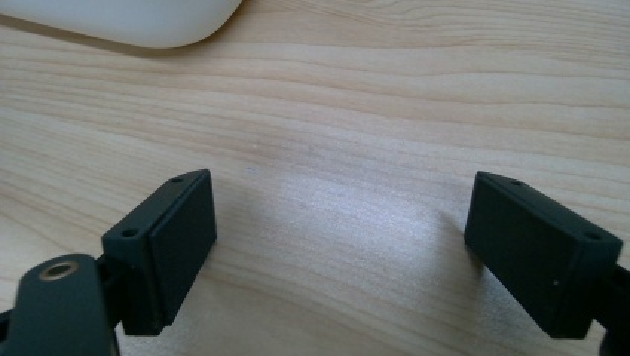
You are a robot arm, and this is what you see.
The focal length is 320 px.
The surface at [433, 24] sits 6 inches from the camera.
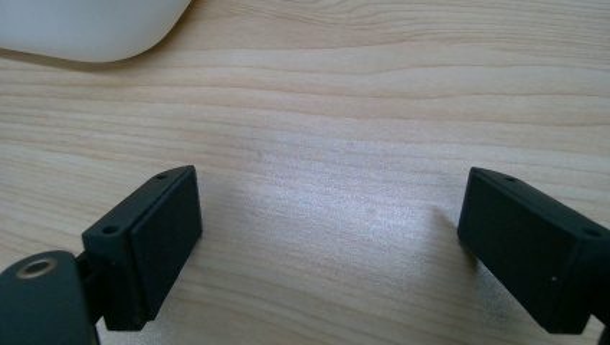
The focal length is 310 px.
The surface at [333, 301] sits 4 inches from the camera.
